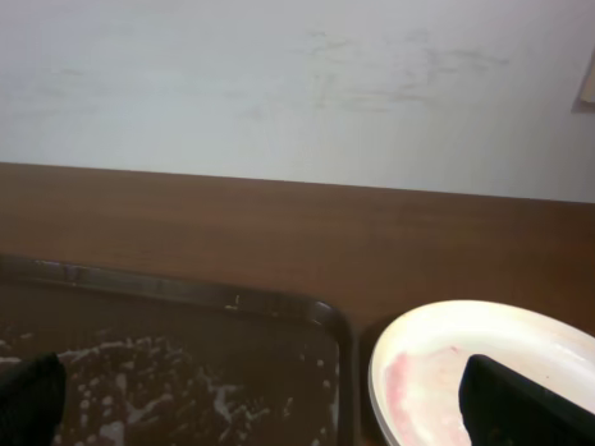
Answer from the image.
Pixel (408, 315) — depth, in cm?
34.3
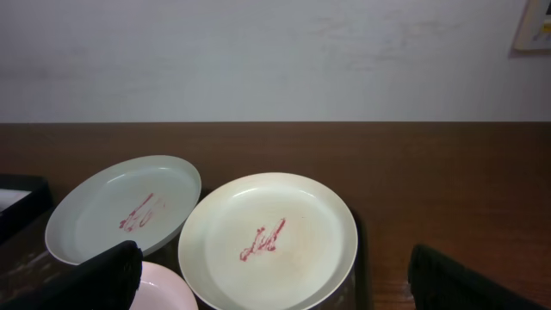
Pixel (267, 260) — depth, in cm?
29.1
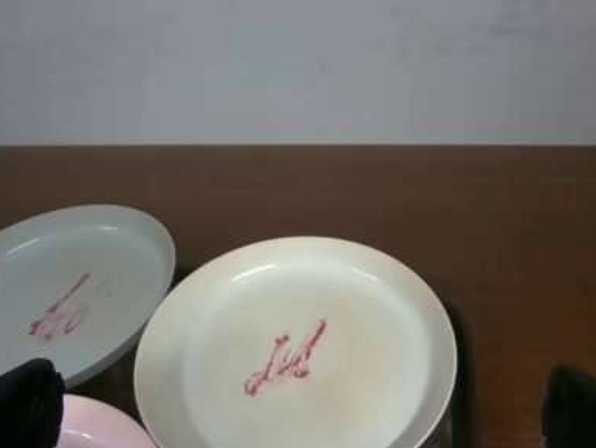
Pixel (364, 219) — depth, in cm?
47.5
